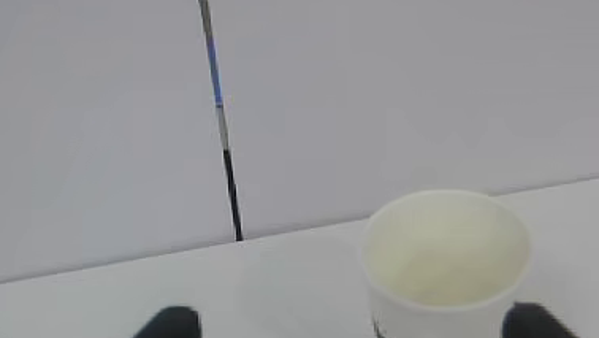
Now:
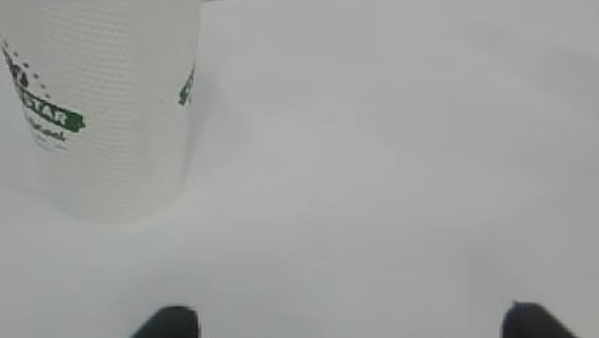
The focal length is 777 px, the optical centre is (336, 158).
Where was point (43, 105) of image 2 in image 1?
out of view
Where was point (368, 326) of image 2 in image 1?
out of view
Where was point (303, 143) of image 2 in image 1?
out of view
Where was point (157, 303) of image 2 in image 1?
out of view
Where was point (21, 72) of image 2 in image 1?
out of view
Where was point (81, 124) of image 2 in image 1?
out of view
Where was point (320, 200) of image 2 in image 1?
out of view
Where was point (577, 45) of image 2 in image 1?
out of view
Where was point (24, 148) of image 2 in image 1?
out of view
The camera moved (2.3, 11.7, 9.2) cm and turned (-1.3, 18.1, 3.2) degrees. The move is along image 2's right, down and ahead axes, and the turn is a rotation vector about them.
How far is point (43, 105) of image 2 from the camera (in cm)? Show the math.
In image 1: out of view, so can't triangulate
Depth ≈ 29.5 cm
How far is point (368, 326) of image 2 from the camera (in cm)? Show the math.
In image 1: out of view, so can't triangulate
Depth ≈ 30.2 cm
